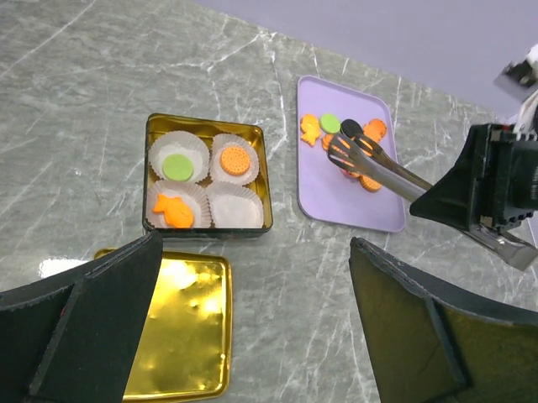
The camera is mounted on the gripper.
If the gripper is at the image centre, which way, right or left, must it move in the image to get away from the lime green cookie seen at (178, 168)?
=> right
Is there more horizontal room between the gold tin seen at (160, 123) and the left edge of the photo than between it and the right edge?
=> no
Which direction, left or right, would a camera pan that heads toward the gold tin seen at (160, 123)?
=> left
